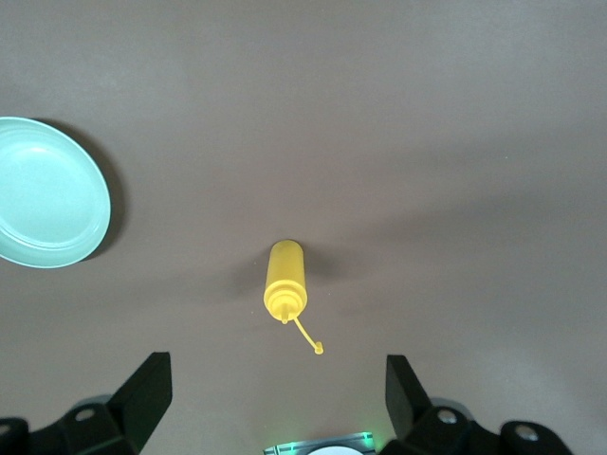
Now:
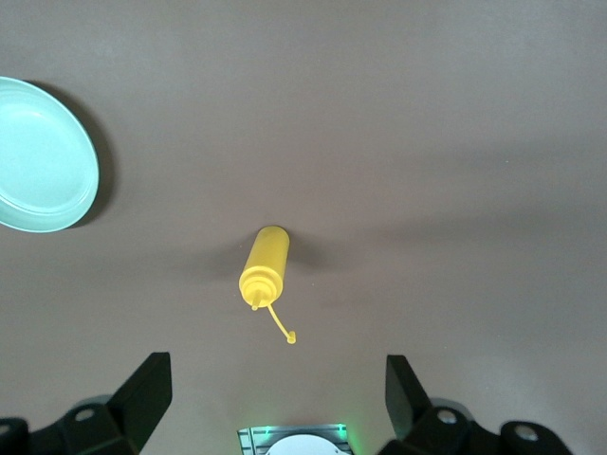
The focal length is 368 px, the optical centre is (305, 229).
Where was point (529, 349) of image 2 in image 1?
[544, 337]
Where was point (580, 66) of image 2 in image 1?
[567, 62]
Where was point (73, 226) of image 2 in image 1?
[87, 258]
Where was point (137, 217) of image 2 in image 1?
[150, 243]
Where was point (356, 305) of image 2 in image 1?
[373, 311]
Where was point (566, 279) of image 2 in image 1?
[573, 265]
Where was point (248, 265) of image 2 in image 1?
[269, 281]
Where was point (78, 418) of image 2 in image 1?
on the gripper
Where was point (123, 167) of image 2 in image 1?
[133, 195]
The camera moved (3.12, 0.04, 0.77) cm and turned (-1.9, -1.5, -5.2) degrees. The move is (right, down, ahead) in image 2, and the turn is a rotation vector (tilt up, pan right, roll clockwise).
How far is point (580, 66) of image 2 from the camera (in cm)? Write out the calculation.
Same point in image 1: (567, 62)
Lens distortion: small
With the camera's turn undone = (567, 62) rotated by (1.9, 1.5, 5.2) degrees = (601, 69)
Disparity in x = 601 − 580 = 21 px
Pixels from centre = 601 − 305 = 296 px
Depth = (focal length × move right − pixels from centre × move ahead) ÷ disparity = (368 × 3.12 − 296 × 0.77) ÷ 21 = (1148.16 − 227.92) ÷ 21 = 920.24 ÷ 21 = 43.8 cm
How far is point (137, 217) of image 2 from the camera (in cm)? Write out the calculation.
Same point in image 1: (150, 243)
Lens distortion: small
With the camera's turn undone = (150, 243) rotated by (1.9, 1.5, 5.2) degrees = (161, 217)
Disparity in x = 161 − 137 = 24 px
Pixels from centre = 161 − 305 = -144 px
Depth = (focal length × move right − pixels from centre × move ahead) ÷ disparity = (368 × 3.12 − (-144) × 0.77) ÷ 24 = (1148.16 − (-110.88)) ÷ 24 = 1259.04 ÷ 24 = 52.5 cm
